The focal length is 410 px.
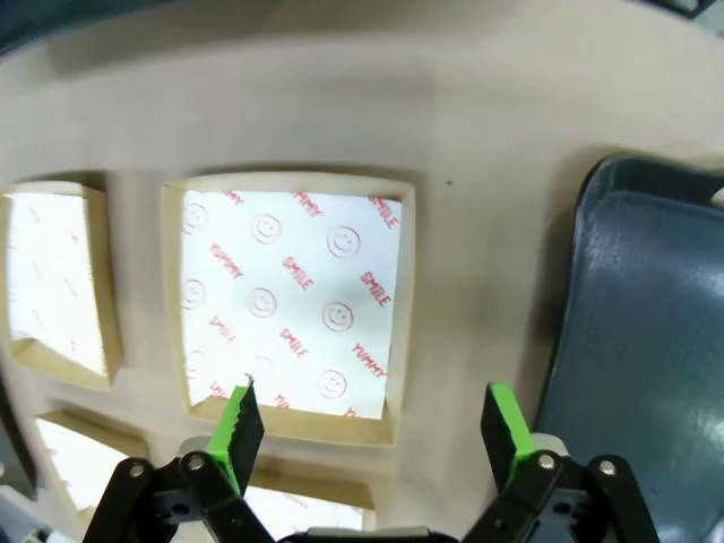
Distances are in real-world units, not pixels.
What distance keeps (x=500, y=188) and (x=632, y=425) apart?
184 mm

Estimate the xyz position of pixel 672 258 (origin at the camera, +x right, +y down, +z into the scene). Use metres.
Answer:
(0.182, -0.014, 0.192)

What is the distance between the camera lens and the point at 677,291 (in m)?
0.196

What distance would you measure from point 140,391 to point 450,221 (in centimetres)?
25.1

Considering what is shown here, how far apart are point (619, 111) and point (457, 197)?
108 mm

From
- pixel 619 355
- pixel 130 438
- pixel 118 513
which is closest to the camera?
pixel 118 513

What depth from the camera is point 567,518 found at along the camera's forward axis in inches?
4.09

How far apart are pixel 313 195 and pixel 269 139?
40mm

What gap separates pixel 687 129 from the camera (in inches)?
6.90

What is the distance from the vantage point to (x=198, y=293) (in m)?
0.242

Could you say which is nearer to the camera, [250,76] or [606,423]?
[250,76]

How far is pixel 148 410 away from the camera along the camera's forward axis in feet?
0.906

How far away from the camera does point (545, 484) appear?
0.101 meters

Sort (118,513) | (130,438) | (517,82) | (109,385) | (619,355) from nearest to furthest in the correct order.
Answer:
(118,513) → (517,82) → (619,355) → (109,385) → (130,438)

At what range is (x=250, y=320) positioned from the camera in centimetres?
24.1

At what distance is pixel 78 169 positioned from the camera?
0.231m

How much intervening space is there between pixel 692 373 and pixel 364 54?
11.30 inches

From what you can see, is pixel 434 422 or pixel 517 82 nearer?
pixel 517 82

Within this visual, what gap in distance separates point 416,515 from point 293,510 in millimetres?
93

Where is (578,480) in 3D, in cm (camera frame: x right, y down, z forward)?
(6.8, 6.2, 10.6)

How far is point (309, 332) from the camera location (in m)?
0.238

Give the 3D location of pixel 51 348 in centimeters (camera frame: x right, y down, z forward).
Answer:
(-26.8, 5.8, 27.8)

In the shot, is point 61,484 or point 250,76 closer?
point 250,76
